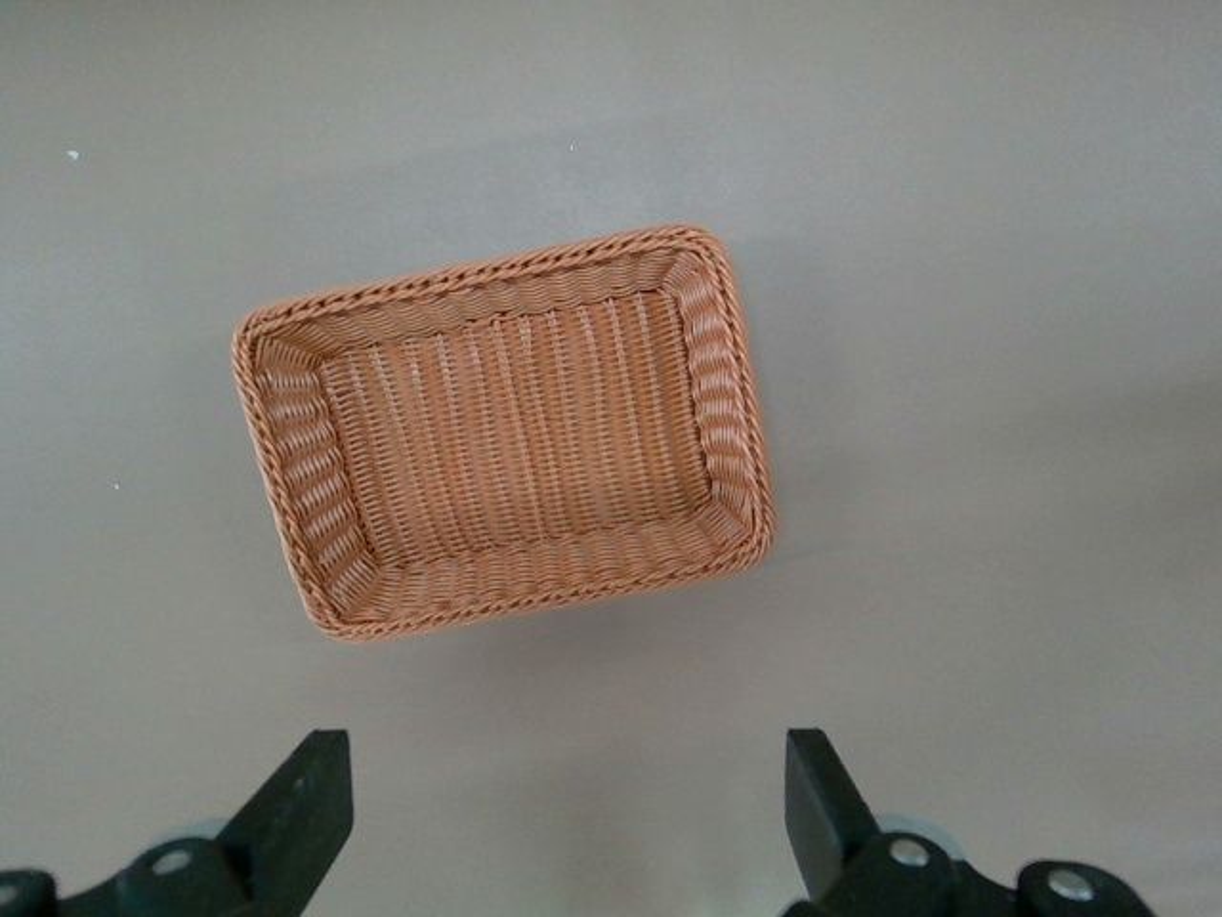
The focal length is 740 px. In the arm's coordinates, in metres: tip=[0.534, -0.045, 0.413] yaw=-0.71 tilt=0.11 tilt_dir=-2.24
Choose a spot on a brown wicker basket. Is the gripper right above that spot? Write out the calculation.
Brown wicker basket: at (524, 430)
Spot straight below the gripper: (600, 441)
Gap right in the picture ≈ -0.057 m
Gap up in the picture ≈ 0.010 m
Picture right, in the arm's axes = (cos(yaw), sin(yaw)) = (cos(-0.71), sin(-0.71)) = (0.758, -0.652)
Picture up, in the arm's axes = (-sin(yaw), cos(yaw)) = (0.652, 0.758)
Move = gap right × picture right + gap up × picture up = -0.057 × (0.758, -0.652) + 0.010 × (0.652, 0.758) = (-0.037, 0.045) m
Goal = tip + move = (0.534, -0.045) + (-0.037, 0.045) = (0.497, 0.000) m
Length of the move = √((-0.037)² + 0.045²) = 0.058 m
Lined up (within 0.02 m)? 0.058 ≥ 0.02, so no
